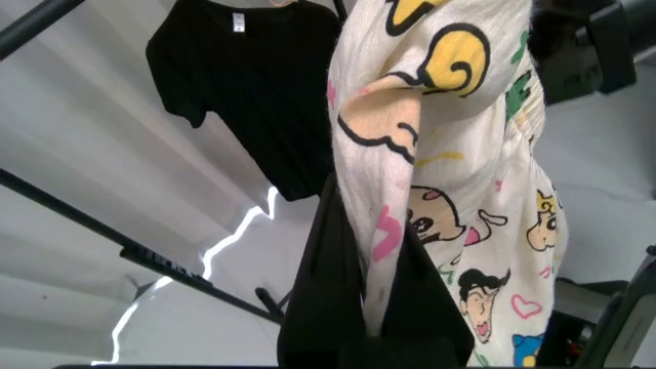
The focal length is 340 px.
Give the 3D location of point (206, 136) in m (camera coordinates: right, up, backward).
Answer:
(-0.469, 0.196, -1.298)

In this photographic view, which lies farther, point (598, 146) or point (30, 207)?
point (598, 146)

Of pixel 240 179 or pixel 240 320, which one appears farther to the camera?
pixel 240 179

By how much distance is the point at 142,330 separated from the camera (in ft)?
4.795

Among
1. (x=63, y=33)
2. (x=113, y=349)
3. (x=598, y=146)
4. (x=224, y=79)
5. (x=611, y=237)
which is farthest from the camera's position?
(x=113, y=349)

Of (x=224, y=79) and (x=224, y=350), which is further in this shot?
(x=224, y=350)

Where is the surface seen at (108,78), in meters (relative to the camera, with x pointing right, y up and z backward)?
(-0.656, 0.326, -0.986)

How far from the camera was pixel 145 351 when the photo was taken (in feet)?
4.593

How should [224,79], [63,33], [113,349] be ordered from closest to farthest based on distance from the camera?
[224,79] → [63,33] → [113,349]

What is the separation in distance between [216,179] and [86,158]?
0.487 metres

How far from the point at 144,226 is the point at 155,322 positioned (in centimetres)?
47.2

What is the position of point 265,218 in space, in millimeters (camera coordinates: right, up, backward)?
(-283, -151, -1564)

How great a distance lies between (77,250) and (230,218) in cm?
60.5

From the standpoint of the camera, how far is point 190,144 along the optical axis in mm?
1269

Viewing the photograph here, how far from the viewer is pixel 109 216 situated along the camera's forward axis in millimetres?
1191

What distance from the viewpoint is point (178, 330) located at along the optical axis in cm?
139.8

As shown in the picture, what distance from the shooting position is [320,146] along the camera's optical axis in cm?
84.7

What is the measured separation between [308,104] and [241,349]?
99.9 centimetres

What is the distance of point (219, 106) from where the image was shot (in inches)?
30.64

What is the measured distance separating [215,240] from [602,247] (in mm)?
1502

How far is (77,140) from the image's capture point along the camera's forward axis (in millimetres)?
1021

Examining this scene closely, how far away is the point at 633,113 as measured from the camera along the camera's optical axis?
1.213m

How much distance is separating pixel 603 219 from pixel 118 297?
1933 millimetres
